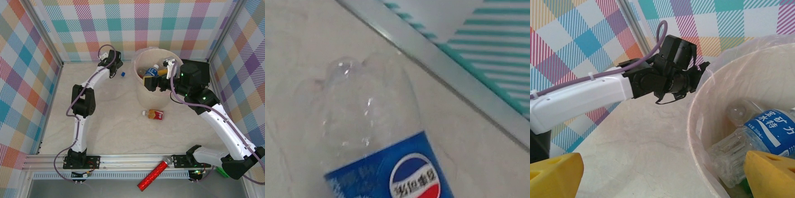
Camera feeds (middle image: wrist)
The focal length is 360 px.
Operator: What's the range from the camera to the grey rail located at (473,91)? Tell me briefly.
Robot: The depth is 28.0 centimeters.
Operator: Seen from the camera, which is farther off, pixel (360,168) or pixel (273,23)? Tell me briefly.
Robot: Looks like pixel (273,23).
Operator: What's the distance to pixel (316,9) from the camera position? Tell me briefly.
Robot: It's 24.6 centimeters away.
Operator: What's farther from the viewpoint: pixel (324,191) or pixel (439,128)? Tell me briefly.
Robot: My answer is pixel (439,128).
